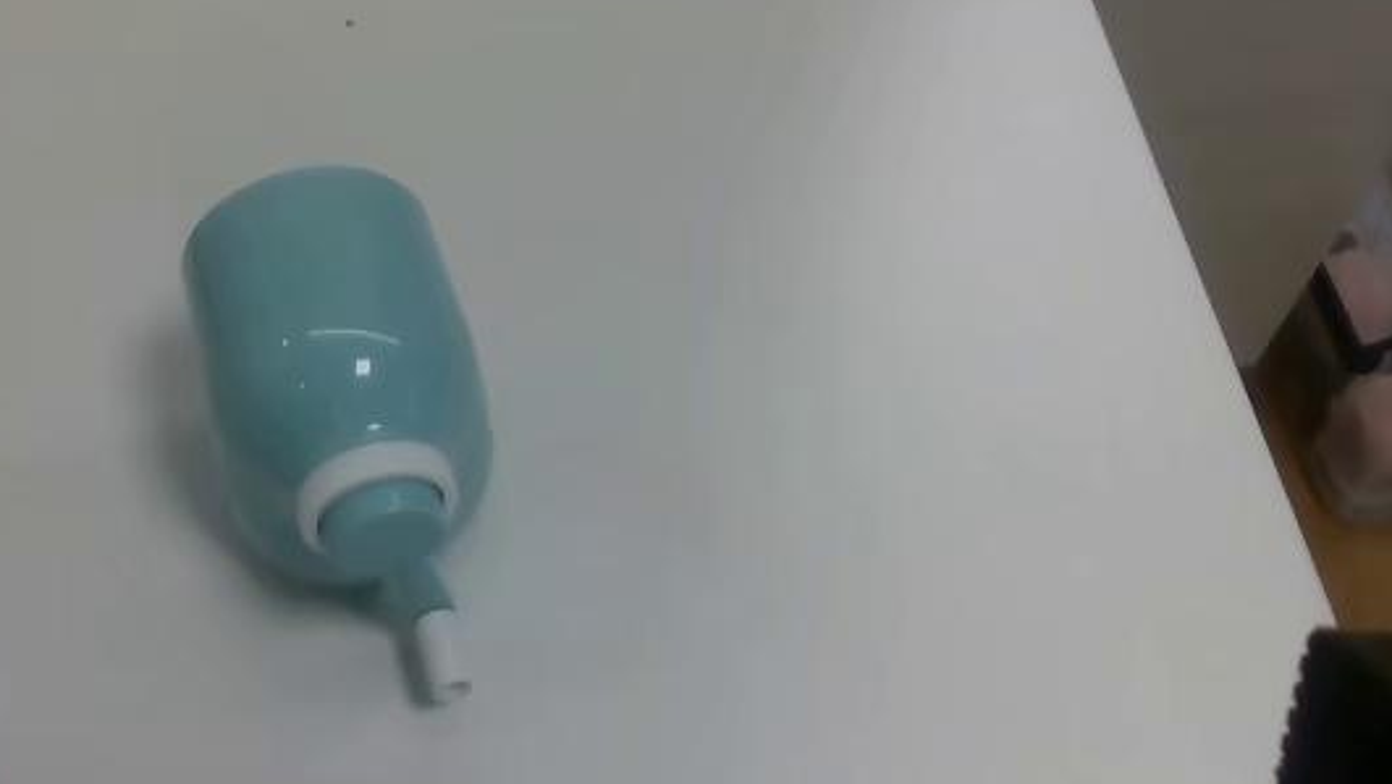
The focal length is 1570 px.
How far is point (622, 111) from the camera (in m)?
0.511
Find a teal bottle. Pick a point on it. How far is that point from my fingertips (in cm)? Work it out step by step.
Where the fingertips would meet: at (652, 761), depth ≈ 12.0 cm
Teal bottle: at (339, 386), depth ≈ 34.2 cm
Forward = object depth - fingertip depth = 34.2 - 12.0 = 22.2 cm
Right of the fingertips ≈ -5.9 cm
Down from the fingertips ≈ -2.4 cm
Total distance = √(forward² + right² + down²) = √(22.2² + (-5.9)² + (-2.4)²) = 23.1 cm
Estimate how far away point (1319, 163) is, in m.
1.133
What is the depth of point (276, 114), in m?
0.501
